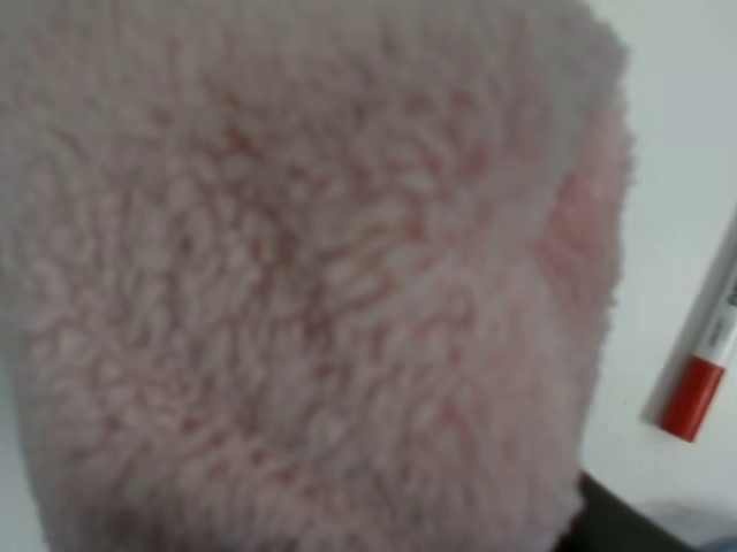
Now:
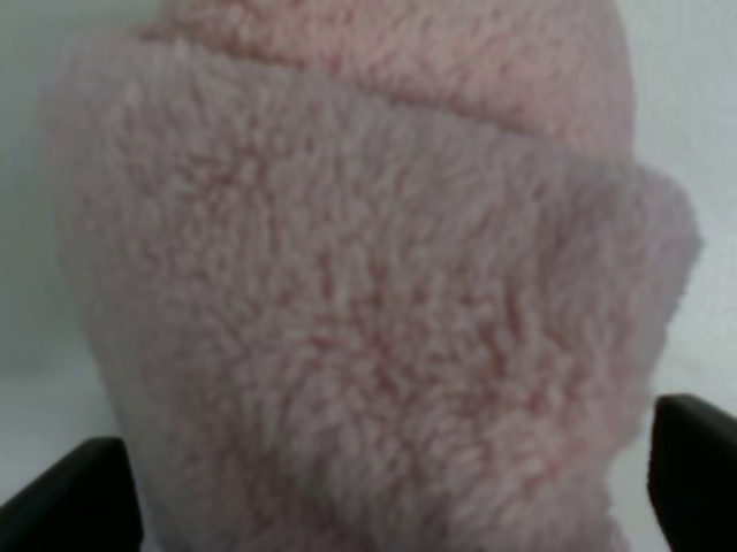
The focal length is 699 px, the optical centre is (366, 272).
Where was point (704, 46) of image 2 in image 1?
out of view
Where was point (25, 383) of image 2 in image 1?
out of view
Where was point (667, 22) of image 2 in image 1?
out of view
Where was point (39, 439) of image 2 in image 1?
out of view
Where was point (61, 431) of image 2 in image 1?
out of view
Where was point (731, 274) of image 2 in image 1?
out of view
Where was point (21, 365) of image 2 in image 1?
out of view
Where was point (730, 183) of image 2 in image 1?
out of view
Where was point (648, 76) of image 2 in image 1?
out of view
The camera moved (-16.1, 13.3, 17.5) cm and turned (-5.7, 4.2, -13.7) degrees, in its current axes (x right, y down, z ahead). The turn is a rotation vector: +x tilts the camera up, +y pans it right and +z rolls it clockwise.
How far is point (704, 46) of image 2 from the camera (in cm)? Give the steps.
Same point in image 1: out of view, so can't triangulate
Depth ≈ 14.4 cm
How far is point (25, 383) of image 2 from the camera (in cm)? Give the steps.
Same point in image 1: out of view, so can't triangulate
Depth ≈ 14.8 cm
